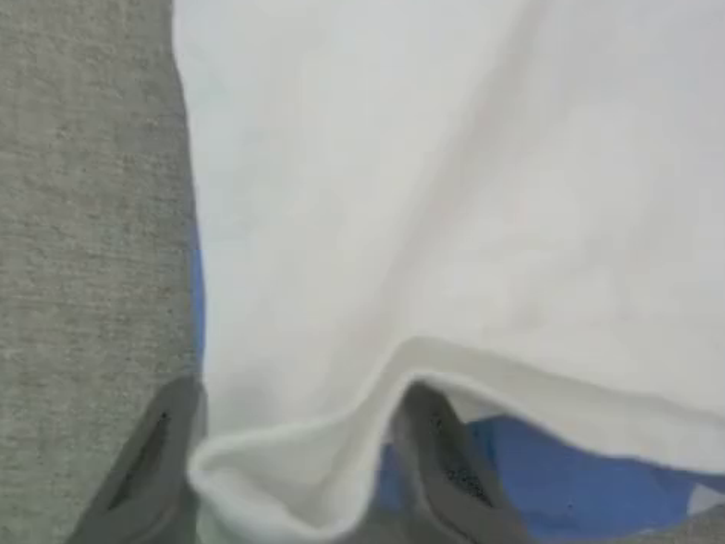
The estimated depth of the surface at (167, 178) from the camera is 14.8cm.
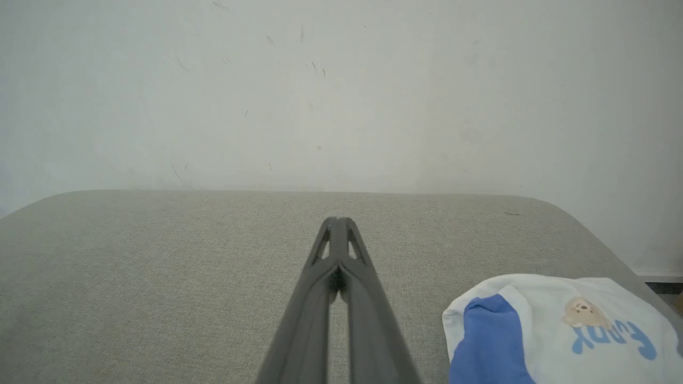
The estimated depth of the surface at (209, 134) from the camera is 60.8cm.
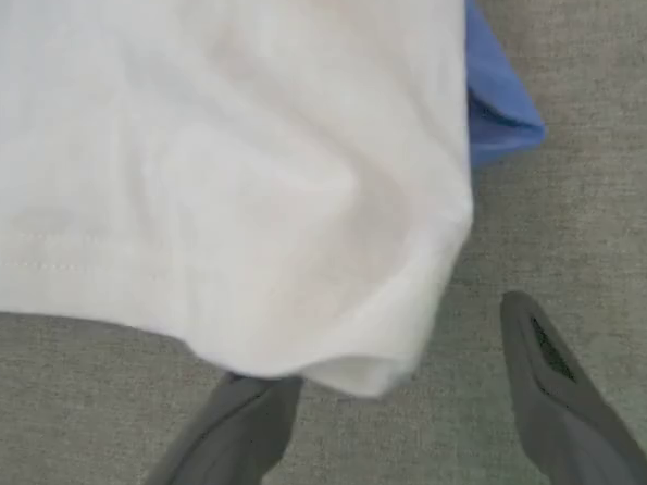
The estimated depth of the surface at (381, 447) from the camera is 12.8cm.
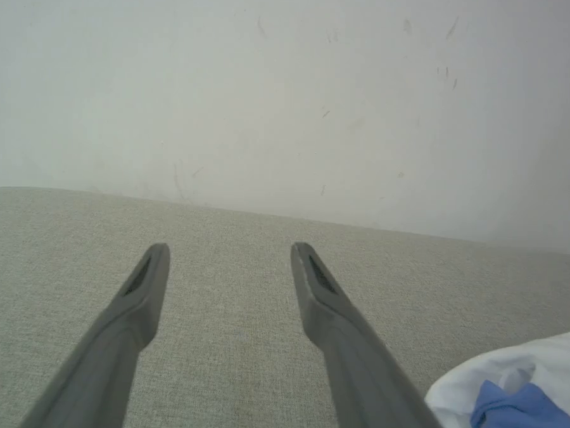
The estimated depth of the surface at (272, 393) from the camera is 19.7cm.
